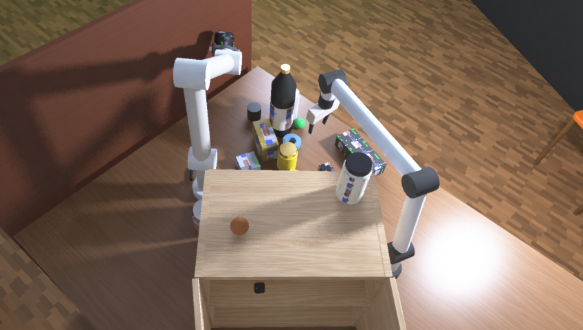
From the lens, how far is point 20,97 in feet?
3.848

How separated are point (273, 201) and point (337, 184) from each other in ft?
0.561

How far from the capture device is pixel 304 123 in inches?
67.04

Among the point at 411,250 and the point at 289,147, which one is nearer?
the point at 411,250

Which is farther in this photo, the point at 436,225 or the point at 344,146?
the point at 344,146

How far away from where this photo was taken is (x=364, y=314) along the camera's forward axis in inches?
46.89

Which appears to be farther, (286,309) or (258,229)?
(286,309)

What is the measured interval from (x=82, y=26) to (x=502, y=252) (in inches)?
57.70

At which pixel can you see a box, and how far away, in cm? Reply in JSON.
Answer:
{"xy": [247, 161], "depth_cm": 155.9}

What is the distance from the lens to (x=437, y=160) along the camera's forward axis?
2781 millimetres

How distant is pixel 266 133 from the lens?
1590 mm

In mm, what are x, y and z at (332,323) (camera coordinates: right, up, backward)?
(118, -457, -1274)

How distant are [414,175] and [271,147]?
628 millimetres

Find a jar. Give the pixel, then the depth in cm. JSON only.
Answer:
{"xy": [287, 156], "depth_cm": 151.1}

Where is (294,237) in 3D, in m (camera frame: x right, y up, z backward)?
(0.007, -0.168, -1.023)

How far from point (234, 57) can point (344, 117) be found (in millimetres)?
1641

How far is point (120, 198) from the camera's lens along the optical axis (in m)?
1.478

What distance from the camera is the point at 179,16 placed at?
57.28 inches

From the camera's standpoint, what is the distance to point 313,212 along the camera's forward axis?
3.501ft
